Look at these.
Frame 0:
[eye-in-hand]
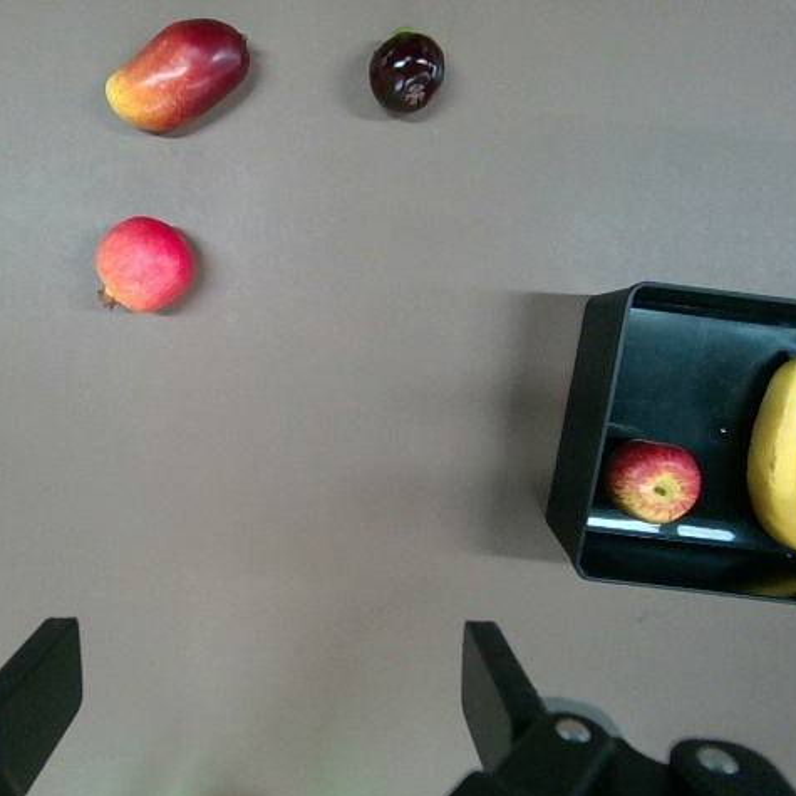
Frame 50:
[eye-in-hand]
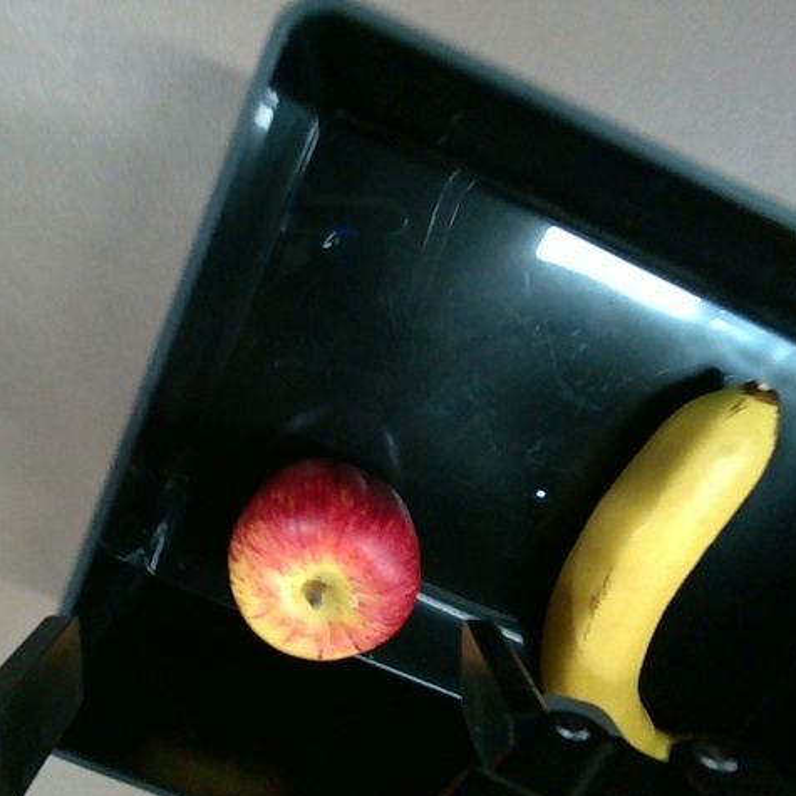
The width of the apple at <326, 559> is 70 mm.
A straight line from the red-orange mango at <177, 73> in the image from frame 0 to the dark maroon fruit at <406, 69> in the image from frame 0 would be 183 mm long.
